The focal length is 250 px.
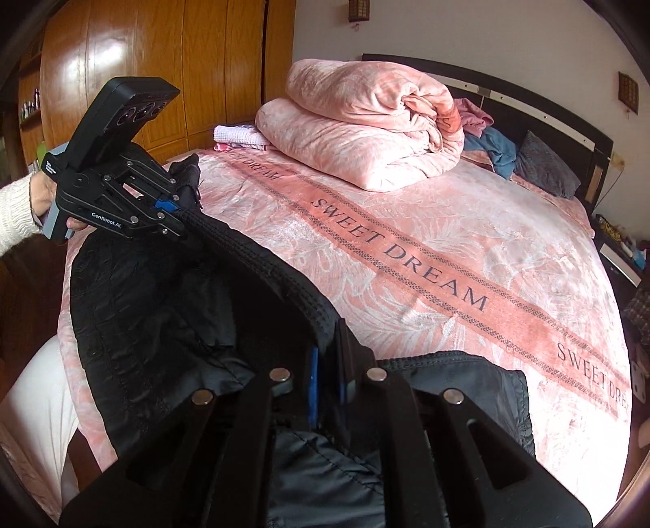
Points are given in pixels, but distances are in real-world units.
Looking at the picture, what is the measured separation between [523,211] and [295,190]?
2.595 ft

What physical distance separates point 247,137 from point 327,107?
0.403 metres

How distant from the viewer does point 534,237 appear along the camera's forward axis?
541 mm

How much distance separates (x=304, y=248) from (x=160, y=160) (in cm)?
187.2

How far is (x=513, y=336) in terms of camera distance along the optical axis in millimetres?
299

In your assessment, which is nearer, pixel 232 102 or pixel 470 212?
pixel 470 212

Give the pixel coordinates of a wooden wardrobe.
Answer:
(163, 73)

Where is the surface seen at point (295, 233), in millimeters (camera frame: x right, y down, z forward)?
(-58, -62, 459)

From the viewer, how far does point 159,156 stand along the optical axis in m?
1.500

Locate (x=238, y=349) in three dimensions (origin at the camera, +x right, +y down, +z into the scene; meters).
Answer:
(-0.098, 0.091, 0.253)

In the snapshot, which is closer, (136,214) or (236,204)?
(136,214)

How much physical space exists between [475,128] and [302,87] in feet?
3.101

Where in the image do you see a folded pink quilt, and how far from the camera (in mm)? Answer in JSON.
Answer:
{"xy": [366, 126], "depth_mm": 604}

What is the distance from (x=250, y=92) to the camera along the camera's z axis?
5.882 ft

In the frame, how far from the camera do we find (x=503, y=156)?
953 millimetres

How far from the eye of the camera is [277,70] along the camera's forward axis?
5.982 feet

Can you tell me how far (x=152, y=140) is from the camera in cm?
137.4

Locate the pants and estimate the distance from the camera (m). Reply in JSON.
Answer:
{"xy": [154, 325], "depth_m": 0.265}

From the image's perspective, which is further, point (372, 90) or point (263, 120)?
point (263, 120)

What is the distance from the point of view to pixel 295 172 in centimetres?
69.1
